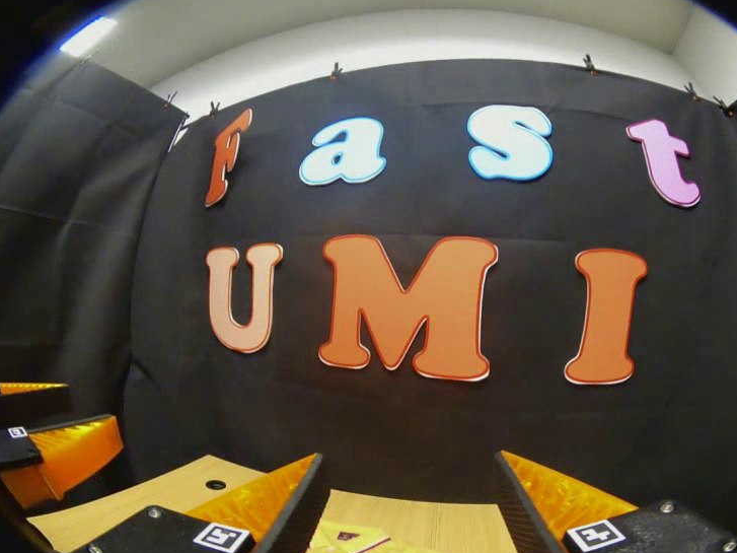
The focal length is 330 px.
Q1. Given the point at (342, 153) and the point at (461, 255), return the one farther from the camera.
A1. point at (342, 153)

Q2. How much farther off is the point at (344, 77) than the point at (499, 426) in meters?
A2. 0.302

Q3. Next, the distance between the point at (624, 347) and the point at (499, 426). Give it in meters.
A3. 0.328

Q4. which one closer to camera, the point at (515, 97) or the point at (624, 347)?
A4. point at (624, 347)

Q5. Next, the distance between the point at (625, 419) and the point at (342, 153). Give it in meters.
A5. 0.994

